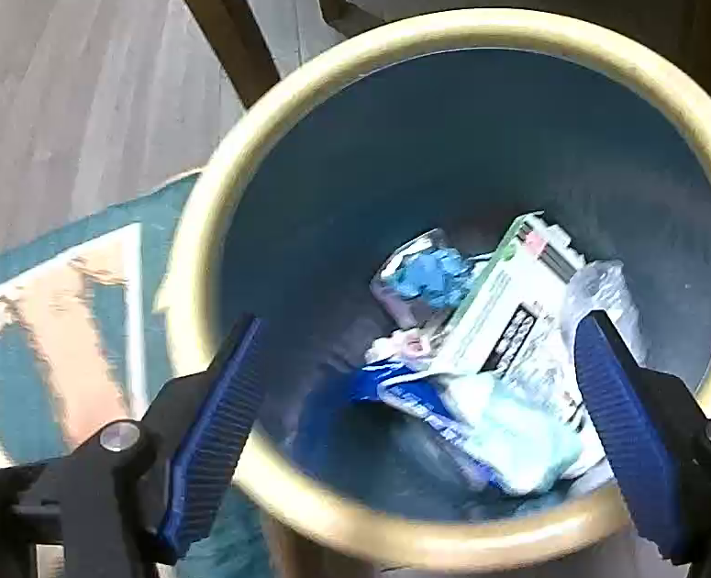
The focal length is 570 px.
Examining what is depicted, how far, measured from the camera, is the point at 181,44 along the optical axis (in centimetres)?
78.4

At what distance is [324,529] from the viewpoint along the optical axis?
187 mm

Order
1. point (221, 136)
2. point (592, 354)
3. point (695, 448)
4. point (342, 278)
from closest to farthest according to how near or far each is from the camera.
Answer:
1. point (695, 448)
2. point (592, 354)
3. point (342, 278)
4. point (221, 136)

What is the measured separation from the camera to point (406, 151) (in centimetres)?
33.9

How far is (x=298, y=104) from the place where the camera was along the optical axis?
0.919 feet

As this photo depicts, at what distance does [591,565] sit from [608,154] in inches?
12.08

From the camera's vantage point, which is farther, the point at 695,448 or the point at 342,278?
the point at 342,278

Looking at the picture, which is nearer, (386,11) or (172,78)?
(386,11)

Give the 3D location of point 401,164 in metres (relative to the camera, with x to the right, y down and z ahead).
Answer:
(0.028, -0.078, 0.347)

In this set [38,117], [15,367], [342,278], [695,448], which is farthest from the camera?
[38,117]

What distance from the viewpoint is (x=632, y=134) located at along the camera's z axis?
253mm

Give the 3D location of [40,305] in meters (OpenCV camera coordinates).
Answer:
(-0.197, 0.019, 0.316)

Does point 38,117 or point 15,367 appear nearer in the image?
point 15,367

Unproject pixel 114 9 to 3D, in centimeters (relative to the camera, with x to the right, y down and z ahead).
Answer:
(-48.3, -50.8, 91.8)

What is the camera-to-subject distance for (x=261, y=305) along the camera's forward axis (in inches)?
11.79

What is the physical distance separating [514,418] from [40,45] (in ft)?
3.75

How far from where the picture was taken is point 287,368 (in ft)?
1.04

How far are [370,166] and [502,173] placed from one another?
90 millimetres

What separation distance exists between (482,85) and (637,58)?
0.09 meters

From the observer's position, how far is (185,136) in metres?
0.69

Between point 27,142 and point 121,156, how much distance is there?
10.35 inches

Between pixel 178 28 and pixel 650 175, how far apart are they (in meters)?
0.79

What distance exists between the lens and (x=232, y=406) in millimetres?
101
